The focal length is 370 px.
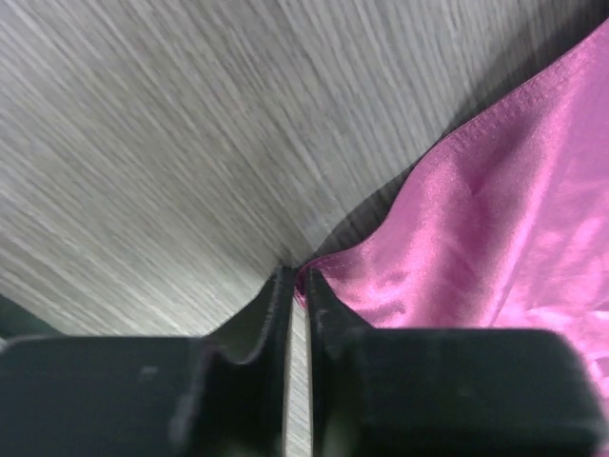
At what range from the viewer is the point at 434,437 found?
0.094 feet

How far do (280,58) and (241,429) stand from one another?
97 mm

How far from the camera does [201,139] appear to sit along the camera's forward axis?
0.117 meters

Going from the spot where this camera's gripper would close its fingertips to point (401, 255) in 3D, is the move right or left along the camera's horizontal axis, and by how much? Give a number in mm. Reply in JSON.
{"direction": "right", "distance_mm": 42}

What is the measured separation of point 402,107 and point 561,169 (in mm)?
72

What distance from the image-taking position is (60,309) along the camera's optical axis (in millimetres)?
141

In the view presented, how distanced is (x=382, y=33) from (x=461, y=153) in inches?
2.03

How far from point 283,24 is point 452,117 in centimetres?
6.5

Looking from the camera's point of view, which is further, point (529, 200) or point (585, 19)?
point (529, 200)

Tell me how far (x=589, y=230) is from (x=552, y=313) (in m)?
0.054

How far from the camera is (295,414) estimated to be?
0.681 ft

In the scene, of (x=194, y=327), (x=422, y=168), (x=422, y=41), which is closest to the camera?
(x=422, y=41)

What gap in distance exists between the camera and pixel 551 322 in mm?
201

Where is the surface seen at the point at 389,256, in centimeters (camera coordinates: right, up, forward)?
(3.4, -1.1, 15.2)

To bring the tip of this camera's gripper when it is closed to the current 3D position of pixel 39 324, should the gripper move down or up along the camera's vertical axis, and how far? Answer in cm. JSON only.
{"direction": "down", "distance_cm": 1.8}

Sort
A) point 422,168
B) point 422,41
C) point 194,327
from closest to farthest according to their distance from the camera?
point 422,41 → point 422,168 → point 194,327

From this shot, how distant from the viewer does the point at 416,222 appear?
0.477ft

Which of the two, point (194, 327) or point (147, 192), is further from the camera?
point (194, 327)

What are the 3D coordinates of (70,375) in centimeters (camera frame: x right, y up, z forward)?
(-2.0, -1.2, 3.2)

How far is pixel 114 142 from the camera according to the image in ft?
0.371

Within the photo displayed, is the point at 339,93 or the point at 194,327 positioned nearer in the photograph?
the point at 339,93

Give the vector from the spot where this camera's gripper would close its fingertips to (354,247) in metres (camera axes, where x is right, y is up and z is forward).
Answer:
(0.023, 0.012, 0.000)

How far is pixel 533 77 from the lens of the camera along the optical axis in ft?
0.409

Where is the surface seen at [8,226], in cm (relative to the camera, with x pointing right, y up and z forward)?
(-9.7, 0.1, 12.0)

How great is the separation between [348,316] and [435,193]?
0.228 feet

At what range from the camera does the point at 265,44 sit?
0.106m

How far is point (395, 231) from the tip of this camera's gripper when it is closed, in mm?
43
